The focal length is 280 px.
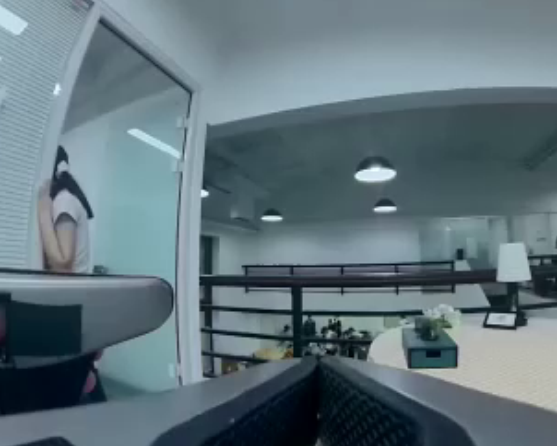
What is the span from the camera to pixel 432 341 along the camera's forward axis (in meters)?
0.71

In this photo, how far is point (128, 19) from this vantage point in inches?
54.57

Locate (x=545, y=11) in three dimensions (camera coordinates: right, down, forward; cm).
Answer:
(190.8, -161.7, 114.8)

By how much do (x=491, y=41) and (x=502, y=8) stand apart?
1.359ft

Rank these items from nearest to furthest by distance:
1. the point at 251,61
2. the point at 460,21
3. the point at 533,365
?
the point at 533,365 → the point at 460,21 → the point at 251,61

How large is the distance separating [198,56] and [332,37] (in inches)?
40.89

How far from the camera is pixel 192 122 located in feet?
6.16

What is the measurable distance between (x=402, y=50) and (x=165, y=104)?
5.523 ft

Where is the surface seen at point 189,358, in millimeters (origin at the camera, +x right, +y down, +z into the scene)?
(-597, 869, 1681)

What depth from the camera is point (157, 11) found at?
62.88 inches

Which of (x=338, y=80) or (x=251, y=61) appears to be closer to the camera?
(x=338, y=80)

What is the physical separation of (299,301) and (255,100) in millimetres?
1438

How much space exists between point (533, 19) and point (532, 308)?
2.06 metres

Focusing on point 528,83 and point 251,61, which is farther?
point 251,61

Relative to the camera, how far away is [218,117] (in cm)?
202.5

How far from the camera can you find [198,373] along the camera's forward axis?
1.73 meters

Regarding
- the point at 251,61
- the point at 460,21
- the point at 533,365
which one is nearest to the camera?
the point at 533,365

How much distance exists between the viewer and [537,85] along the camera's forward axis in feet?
3.78

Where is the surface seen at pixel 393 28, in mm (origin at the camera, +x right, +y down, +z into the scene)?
(784, -1417, 1621)

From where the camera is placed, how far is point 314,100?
1.74 m

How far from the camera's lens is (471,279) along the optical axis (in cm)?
129.2

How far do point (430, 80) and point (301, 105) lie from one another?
86.5cm

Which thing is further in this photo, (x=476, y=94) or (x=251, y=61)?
(x=251, y=61)
